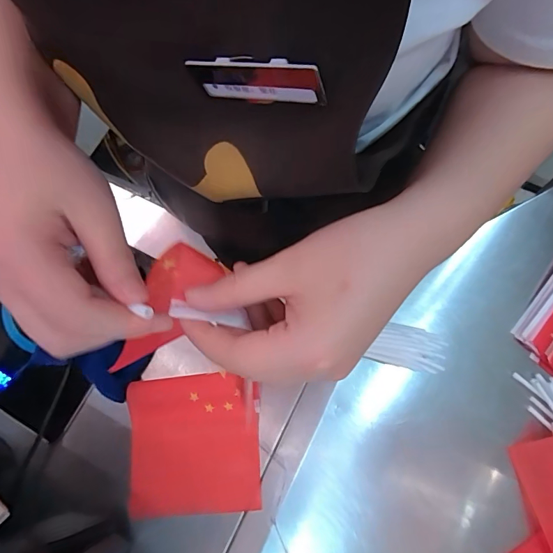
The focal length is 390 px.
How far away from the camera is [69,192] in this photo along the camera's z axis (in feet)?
0.65

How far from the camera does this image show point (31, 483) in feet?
1.50

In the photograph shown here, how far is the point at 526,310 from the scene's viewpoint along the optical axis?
45.7 centimetres

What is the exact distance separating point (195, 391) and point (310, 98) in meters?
0.33

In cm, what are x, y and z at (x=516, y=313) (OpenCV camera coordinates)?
(29.4, 4.5, 46.0)

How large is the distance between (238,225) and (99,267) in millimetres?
194

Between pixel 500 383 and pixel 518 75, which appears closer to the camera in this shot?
pixel 518 75

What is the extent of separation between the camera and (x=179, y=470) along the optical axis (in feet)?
1.38

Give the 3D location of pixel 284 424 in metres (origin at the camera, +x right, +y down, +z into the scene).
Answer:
(0.010, 0.155, 0.421)

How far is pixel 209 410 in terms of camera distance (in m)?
0.42

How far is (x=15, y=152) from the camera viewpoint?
208mm

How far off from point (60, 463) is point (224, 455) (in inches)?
7.92

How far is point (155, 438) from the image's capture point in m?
0.43

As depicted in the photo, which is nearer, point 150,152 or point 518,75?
point 518,75

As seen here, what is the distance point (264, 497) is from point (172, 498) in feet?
0.31

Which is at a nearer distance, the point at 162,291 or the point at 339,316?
the point at 339,316

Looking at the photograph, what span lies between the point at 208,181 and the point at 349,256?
121mm

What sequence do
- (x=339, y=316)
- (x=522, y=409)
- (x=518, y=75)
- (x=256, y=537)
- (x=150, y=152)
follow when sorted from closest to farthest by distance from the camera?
1. (x=339, y=316)
2. (x=518, y=75)
3. (x=150, y=152)
4. (x=256, y=537)
5. (x=522, y=409)

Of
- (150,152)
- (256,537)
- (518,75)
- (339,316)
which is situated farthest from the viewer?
(256,537)

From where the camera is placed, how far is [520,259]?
47.6 centimetres

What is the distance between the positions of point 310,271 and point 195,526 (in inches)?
16.02

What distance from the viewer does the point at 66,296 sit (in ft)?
0.59

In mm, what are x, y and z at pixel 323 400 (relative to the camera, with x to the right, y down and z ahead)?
(51, 131, 419)
